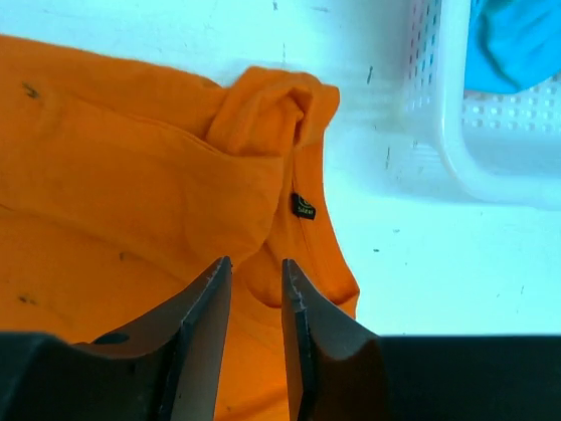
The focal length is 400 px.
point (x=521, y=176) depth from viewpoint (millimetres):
198
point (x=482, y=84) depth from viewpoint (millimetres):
268
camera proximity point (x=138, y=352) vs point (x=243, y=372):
point (x=138, y=352)
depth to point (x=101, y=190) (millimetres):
247
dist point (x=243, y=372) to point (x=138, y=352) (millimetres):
241
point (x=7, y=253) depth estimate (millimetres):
240
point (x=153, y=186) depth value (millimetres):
254
